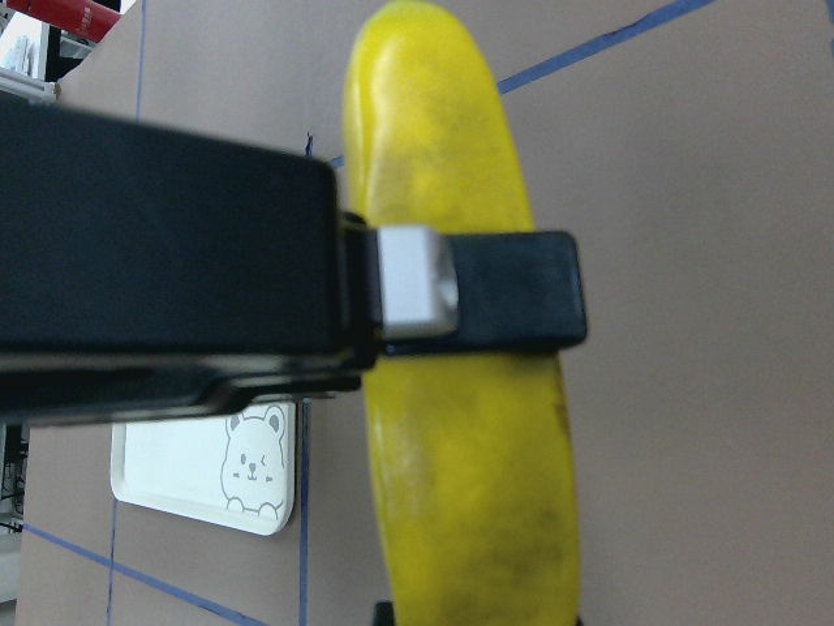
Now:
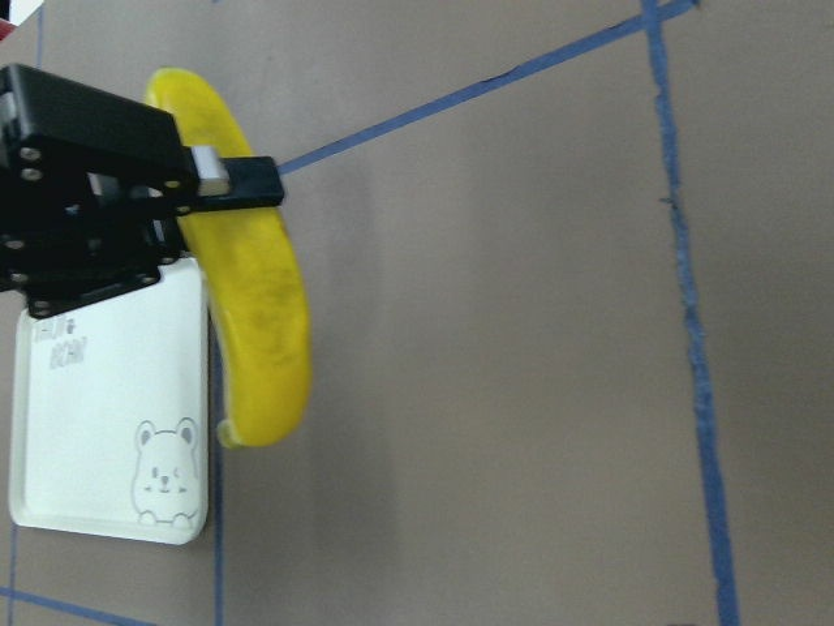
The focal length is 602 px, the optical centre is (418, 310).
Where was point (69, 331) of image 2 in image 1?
hidden
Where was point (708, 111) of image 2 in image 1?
out of view
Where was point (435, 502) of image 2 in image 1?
hidden
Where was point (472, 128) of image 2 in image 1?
[591, 90]
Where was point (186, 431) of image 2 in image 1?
[274, 418]
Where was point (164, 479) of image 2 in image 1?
[252, 466]
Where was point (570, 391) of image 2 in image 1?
[708, 402]
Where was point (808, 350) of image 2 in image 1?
out of view
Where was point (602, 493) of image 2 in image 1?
[748, 527]
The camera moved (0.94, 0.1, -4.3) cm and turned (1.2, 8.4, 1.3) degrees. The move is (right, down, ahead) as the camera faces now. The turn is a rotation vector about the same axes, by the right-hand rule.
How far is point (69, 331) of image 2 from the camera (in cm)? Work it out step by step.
Match in image 1: hidden, so can't triangulate
Depth by eye ≈ 70.6 cm
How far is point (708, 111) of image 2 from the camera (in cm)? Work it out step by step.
Match in image 1: out of view, so can't triangulate
Depth by eye ≈ 32.6 cm
